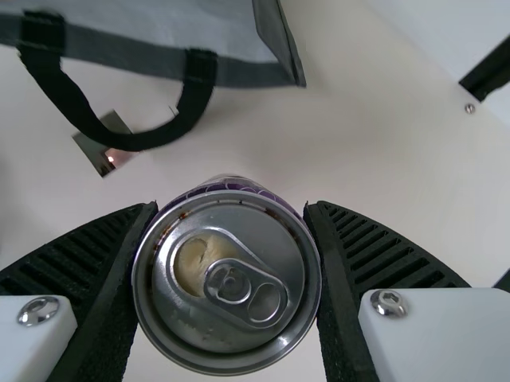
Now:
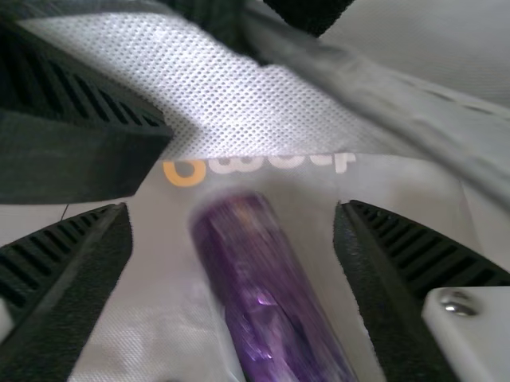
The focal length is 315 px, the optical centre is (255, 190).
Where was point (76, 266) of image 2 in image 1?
on the gripper
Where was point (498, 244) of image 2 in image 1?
[292, 34]
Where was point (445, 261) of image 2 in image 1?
on the gripper
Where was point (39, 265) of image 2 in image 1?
on the gripper
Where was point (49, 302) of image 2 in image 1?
on the gripper
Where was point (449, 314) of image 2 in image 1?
on the gripper
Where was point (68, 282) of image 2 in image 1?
on the gripper
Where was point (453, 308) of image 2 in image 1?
on the gripper
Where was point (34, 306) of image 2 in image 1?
on the gripper
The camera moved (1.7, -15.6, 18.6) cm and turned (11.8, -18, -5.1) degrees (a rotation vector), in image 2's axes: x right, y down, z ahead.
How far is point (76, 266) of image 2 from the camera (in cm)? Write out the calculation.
Match in image 1: it moves with the camera, so can't triangulate
Depth by eye ≈ 8.0 cm
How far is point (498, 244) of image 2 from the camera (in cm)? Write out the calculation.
Match in image 1: (292, 34)
Lens distortion: small
Corrected for the turn = (292, 34) rotated by (-11.8, 18, 5.1) degrees = (404, 106)
Shift in y = 106 - 244 = -138 px
Pixels from centre = 106 - 190 = -84 px
Depth = (focal length · move down - pixels from centre · move ahead) / shift = (315 · (-15.6) - (-84) · 18.6) / (-138) = (-4914 - (-1562.4)) / (-138) = -3351.6 / (-138) = 24.3 cm
